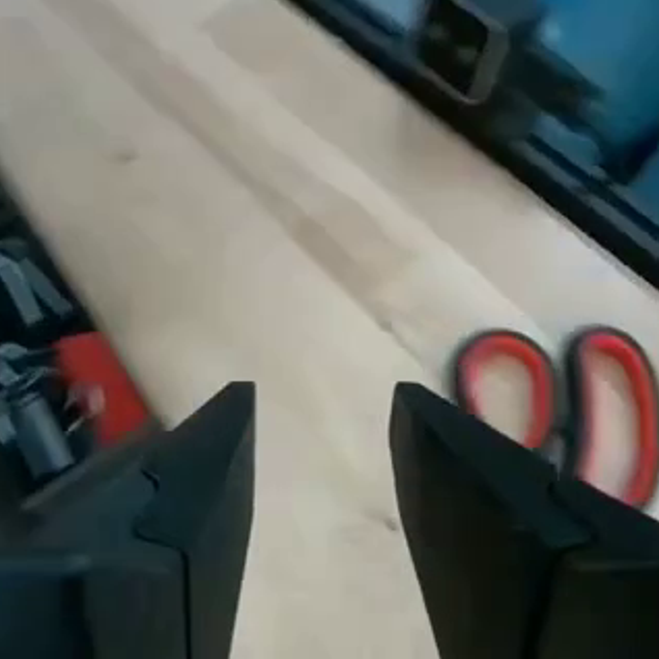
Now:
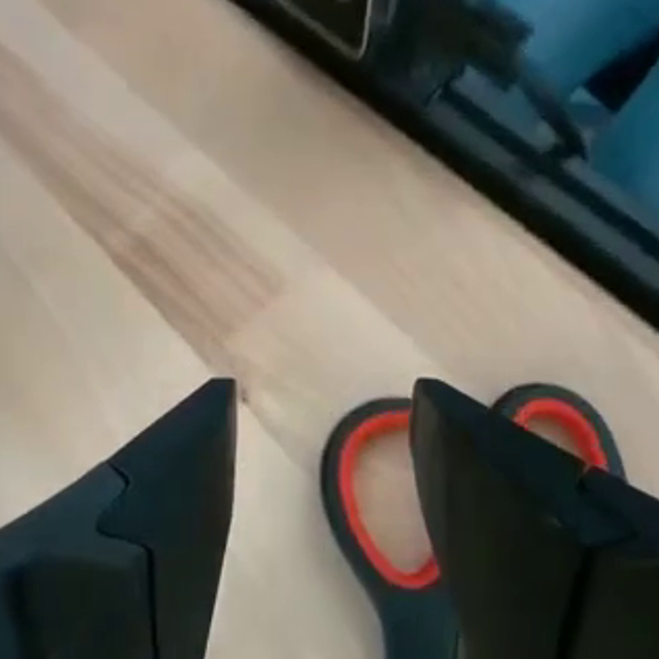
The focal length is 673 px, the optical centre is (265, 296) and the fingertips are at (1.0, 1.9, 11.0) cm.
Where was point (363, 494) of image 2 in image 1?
[476, 395]
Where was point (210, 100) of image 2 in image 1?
[355, 128]
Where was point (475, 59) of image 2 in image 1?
[555, 109]
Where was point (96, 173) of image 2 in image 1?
[271, 171]
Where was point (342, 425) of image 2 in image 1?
[458, 349]
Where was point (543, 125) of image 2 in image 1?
[598, 162]
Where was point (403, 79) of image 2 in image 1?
[497, 122]
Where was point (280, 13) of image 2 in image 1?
[408, 70]
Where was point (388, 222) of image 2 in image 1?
[487, 220]
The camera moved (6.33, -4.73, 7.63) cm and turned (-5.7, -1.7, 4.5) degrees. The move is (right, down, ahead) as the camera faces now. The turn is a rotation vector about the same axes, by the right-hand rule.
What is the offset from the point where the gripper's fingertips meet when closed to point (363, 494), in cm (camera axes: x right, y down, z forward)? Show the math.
In image 1: (476, 395)
Lens distortion: small
Corrected for the turn = (476, 395) rotated by (5.7, 1.7, -4.5) degrees = (501, 310)
Disparity in y = 310 - 494 = -184 px
Pixels from centre = 310 - 296 = 14 px
Depth = (focal length × move down - pixels from centre × move ahead) / disparity = (673 × (-4.73) - 14 × 7.63) / (-184) = (-3183.29 - 106.82) / (-184) = -3290.11 / (-184) = 17.9 cm
Right of the camera = (x - centre x) × depth / focal length = (363 - 265) × 17.9 / 673 = 2.6 cm
Down from the camera = (y - centre y) × depth / focal length = (494 - 296) × 17.9 / 673 = 5.3 cm
Offset = (right, down, depth) - fingertips = (2.6, 5.3, 17.9) - (1.0, 1.9, 11.0) = (1.6, 3.4, 6.9) cm
Between the fingers? no
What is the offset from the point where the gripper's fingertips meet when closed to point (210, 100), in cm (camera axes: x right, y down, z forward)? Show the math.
In image 1: (355, 128)
Lens distortion: small
Corrected for the turn = (355, 128) rotated by (5.7, 1.7, -4.5) degrees = (362, 46)
Disparity in x = 362 - 210 = 152 px
Pixels from centre = 362 - 265 = 97 px
Depth = (focal length × move right - pixels from centre × move ahead) / disparity = (673 × 6.33 - 97 × 7.63) / 152 = (4260.09 - 740.11) / 152 = 3519.98 / 152 = 23.2 cm
Right of the camera = (x - centre x) × depth / focal length = (210 - 265) × 23.2 / 673 = -1.9 cm
Down from the camera = (y - centre y) × depth / focal length = (100 - 296) × 23.2 / 673 = -6.8 cm
Offset = (right, down, depth) - fingertips = (-1.9, -6.8, 23.2) - (1.0, 1.9, 11.0) = (-2.9, -8.7, 12.2) cm
Between the fingers? no
